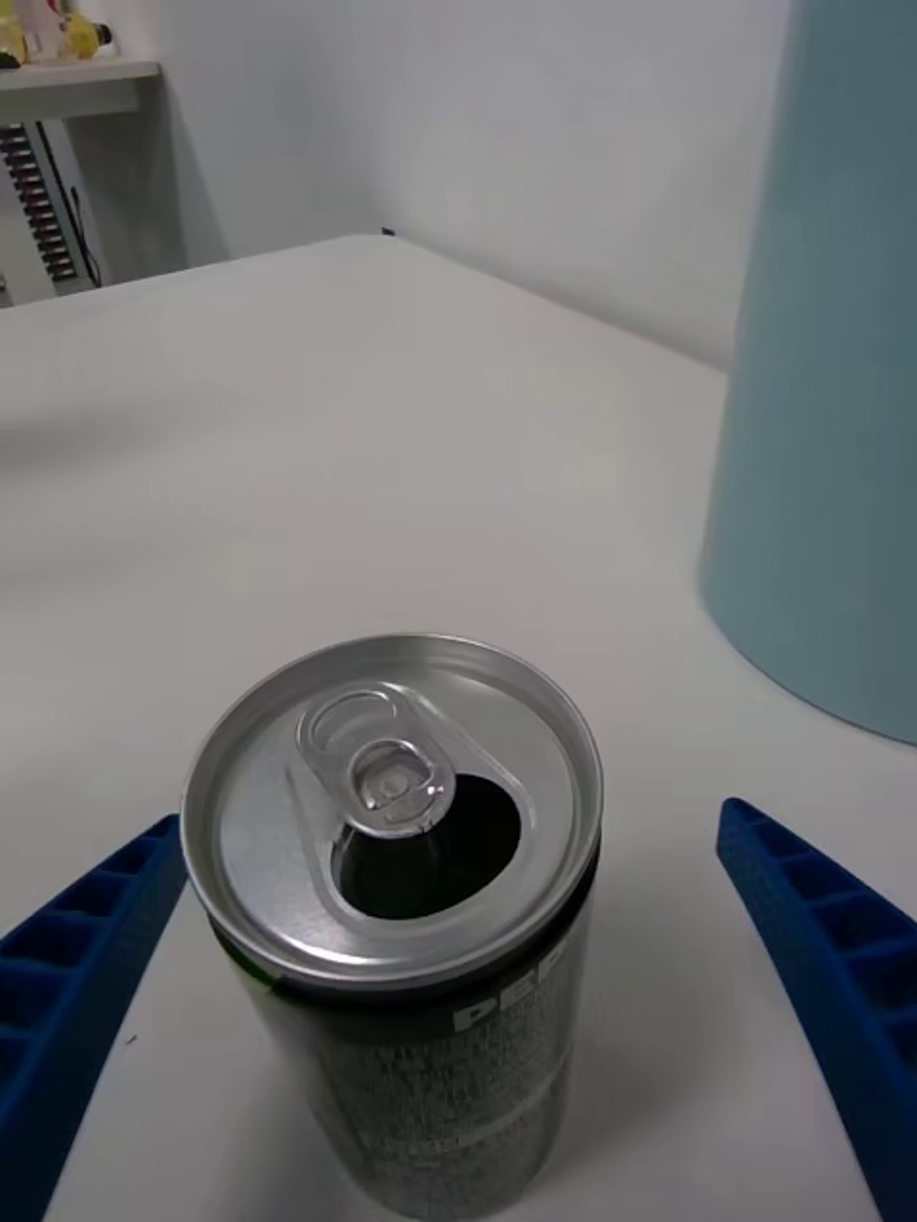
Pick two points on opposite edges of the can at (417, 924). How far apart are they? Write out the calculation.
Actual size ≈ 4.8 cm
Endpoints: (198, 895), (582, 947)
Apparent size = √((582 − 198)² + (947 − 895)²) = 388 px
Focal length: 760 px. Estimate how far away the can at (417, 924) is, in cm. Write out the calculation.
Distance from the camera = focal length × actual size ÷ apparent size = 760 × 4.8 ÷ 388 = 9.4 cm
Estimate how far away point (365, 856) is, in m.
0.089
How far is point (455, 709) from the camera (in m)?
0.105
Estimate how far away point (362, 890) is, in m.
0.087
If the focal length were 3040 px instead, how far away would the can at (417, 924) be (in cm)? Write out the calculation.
Distance from the camera = focal length × actual size ÷ apparent size = 3040 × 4.8 ÷ 388 = 37.6 cm
